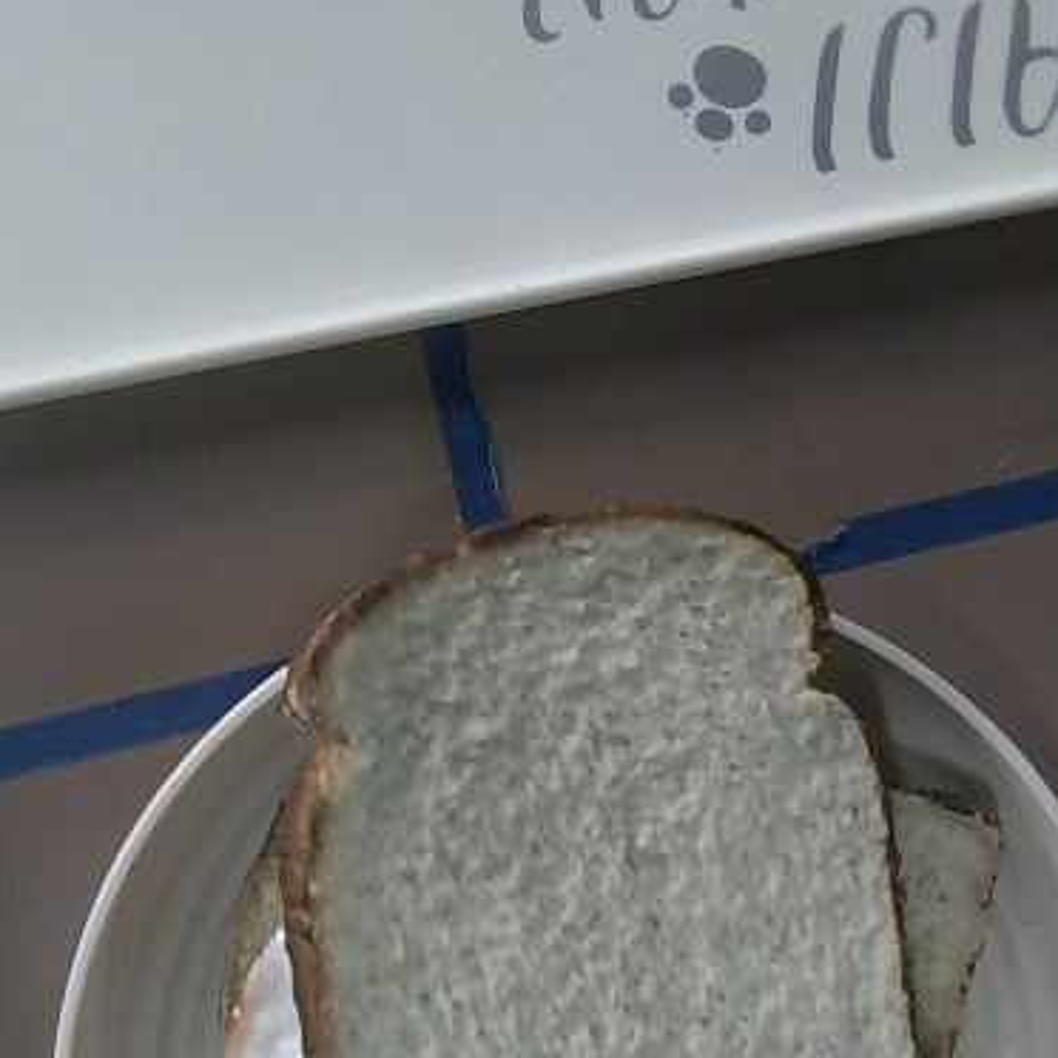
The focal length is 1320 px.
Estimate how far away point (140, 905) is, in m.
0.24
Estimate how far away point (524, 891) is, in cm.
21.6
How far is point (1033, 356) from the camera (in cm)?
27.1
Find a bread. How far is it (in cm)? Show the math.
Location: (550, 925)
Opposite edges: (293, 974), (892, 882)
Size in the image = √((892 - 293)² + (974 - 882)²) = 606 px
Real size ≈ 10.4 cm
Depth = focal length · real size / size in the image = 1320 · 10.4 / 606 = 22.7 cm
